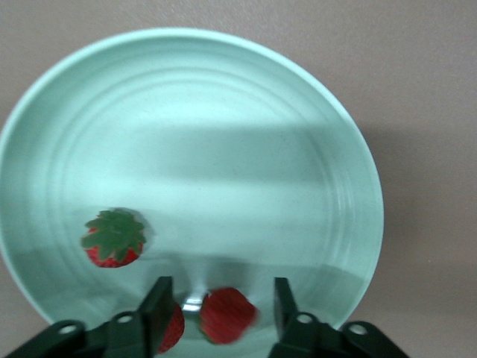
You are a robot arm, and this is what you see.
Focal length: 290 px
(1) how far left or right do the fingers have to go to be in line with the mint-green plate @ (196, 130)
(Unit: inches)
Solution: Left 0.5in.
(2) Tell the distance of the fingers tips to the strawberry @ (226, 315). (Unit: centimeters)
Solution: 1.4cm.
